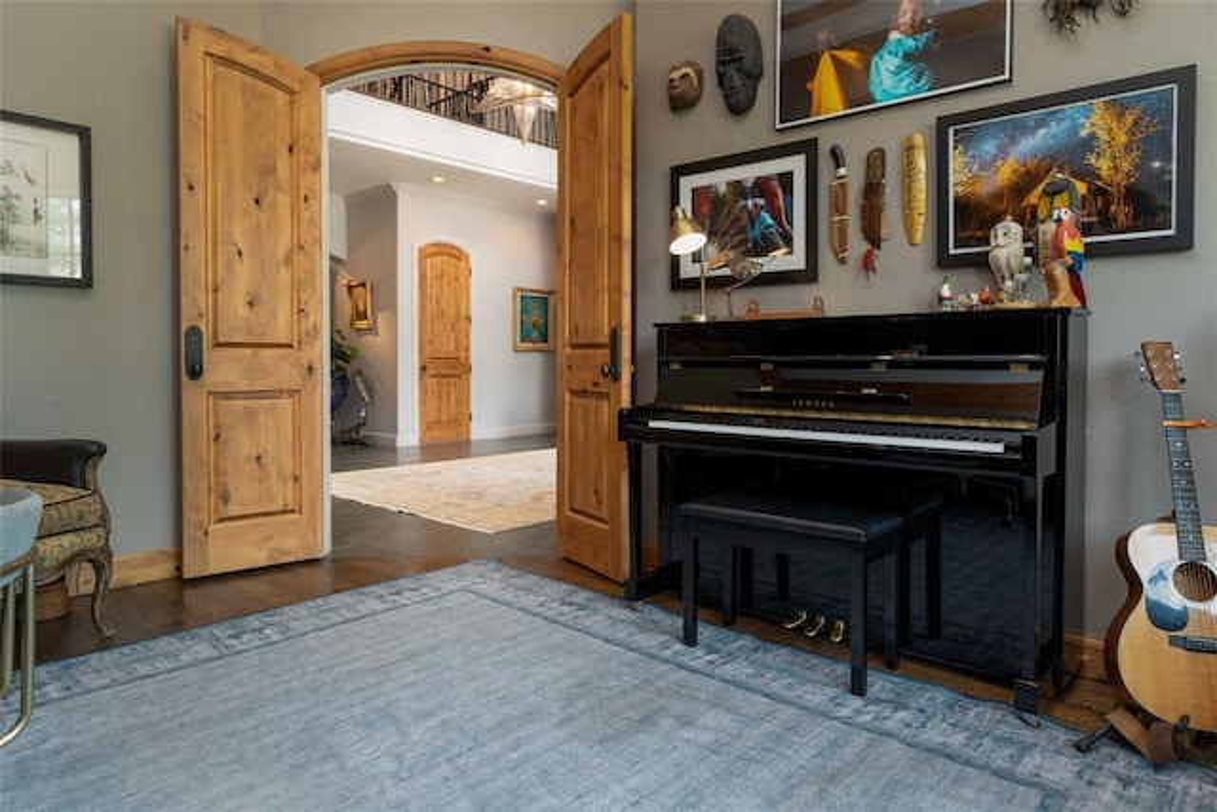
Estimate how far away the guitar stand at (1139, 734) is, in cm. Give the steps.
Opposite edges: (1074, 743), (1176, 755)
Actual size ≈ 24.3 cm
Size in pixels = √((1176 - 1074)² + (755 - 743)²) = 103 px
Focal length ≈ 790 px
Distance from the camera = focal length · actual size / size in pixels = 790 · 24.3 / 103 = 186.4 cm
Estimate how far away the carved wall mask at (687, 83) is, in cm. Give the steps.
Opposite edges: (685, 60), (685, 110)
Actual size ≈ 21.6 cm
Size in pixels = 110 - 60 = 50 px
Distance from the camera = focal length · actual size / size in pixels = 790 · 21.6 / 50 = 341.3 cm
